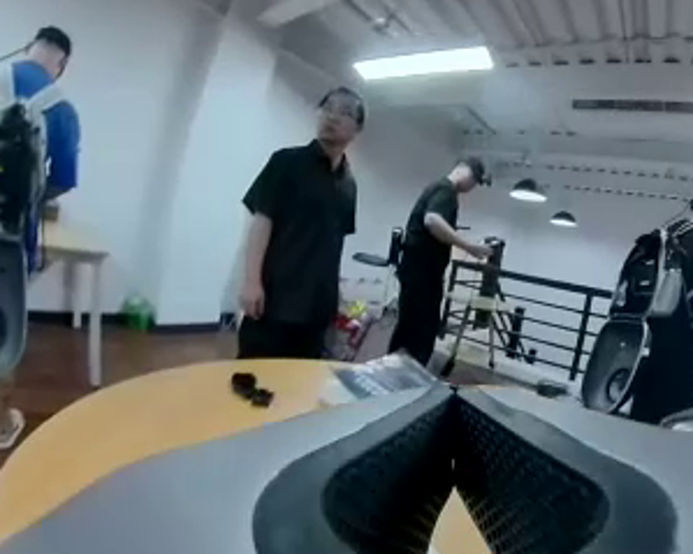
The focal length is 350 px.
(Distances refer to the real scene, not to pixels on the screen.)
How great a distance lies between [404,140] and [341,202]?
140.77 inches

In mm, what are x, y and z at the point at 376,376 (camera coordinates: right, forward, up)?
(65, 839, -238)

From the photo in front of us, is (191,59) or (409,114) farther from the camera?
(409,114)

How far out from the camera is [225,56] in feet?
8.417

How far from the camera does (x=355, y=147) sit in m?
3.974

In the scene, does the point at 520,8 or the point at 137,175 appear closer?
the point at 520,8

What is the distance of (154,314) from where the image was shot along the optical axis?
2.823 meters

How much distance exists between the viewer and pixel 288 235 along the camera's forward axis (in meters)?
1.341

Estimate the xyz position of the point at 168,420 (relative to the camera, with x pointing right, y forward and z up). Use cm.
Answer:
(-33.2, 63.9, -26.4)

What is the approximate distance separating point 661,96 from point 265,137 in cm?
359.2

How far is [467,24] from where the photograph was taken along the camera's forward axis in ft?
7.719

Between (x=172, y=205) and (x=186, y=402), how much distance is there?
7.651 ft

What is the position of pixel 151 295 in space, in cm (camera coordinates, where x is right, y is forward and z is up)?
(-158.6, 287.8, -18.1)

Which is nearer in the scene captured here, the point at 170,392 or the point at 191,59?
the point at 170,392

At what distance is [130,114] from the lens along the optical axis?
2.402m

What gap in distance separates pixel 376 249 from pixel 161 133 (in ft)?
9.259

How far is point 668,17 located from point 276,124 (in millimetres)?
3482

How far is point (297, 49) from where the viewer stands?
3106mm

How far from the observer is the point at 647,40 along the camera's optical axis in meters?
1.599

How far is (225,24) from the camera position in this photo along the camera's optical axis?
8.097 feet

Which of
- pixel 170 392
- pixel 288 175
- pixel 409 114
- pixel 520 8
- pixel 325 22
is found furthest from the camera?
pixel 409 114

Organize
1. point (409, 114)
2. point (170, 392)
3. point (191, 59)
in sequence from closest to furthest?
point (170, 392)
point (191, 59)
point (409, 114)

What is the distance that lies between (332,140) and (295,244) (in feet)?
1.461
